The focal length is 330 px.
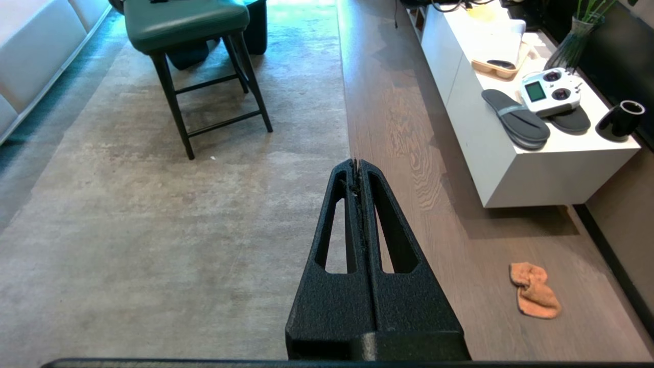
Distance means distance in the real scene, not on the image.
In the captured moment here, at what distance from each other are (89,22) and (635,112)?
9.219 ft

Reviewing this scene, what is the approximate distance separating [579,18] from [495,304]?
1.012 m

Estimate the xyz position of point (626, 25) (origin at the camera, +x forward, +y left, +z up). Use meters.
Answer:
(1.073, -0.995, 0.549)

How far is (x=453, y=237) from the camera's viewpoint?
1276 millimetres

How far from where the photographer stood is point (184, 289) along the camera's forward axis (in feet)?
3.880

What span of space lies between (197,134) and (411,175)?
0.987m

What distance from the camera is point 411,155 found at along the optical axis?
1.542 metres

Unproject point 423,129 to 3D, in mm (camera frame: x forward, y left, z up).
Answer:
(1645, -489, 309)

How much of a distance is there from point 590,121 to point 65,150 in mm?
2244

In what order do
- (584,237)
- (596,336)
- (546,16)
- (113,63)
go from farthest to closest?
1. (113,63)
2. (546,16)
3. (584,237)
4. (596,336)

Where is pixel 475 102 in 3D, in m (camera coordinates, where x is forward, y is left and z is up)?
(1.246, -0.572, 0.337)

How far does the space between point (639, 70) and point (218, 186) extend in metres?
1.585

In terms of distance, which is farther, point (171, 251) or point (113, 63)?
point (113, 63)

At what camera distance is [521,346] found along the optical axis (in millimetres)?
1031

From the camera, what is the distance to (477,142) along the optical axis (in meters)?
1.254

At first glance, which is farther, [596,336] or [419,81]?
[419,81]

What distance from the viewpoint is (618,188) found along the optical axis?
112.7cm

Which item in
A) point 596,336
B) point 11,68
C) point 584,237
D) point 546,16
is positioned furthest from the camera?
point 11,68

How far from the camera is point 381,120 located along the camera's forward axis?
169.4 cm

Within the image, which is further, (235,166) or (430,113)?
(430,113)

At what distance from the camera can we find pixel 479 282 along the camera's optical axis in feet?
3.807

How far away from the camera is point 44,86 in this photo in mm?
1736

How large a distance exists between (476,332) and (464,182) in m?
0.634
